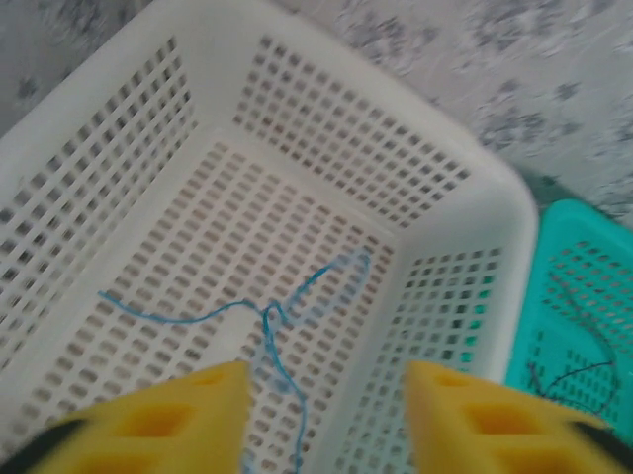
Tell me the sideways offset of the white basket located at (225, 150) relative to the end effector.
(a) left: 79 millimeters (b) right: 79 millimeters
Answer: (a)
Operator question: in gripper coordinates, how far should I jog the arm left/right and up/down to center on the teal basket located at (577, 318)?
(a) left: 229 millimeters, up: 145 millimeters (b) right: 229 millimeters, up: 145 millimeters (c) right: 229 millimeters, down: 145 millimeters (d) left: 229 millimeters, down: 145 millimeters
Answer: (c)
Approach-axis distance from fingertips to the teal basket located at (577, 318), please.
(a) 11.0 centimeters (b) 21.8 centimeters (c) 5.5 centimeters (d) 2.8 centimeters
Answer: (b)
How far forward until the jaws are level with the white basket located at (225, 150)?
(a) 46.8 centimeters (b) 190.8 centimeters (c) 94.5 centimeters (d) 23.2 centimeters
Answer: (d)
